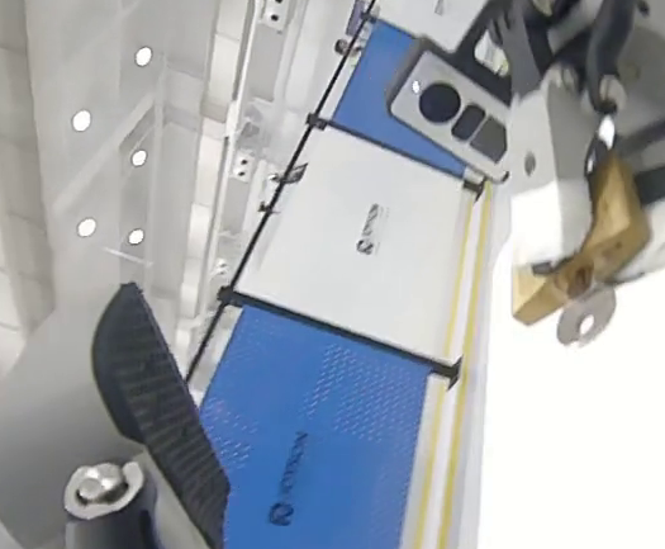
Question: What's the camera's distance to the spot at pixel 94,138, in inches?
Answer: 245.0

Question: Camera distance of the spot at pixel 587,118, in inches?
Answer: 6.0

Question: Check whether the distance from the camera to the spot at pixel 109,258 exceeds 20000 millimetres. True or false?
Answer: false

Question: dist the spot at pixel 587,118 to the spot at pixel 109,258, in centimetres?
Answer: 724.6

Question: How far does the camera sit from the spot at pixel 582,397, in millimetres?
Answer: 464

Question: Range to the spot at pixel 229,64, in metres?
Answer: 6.642

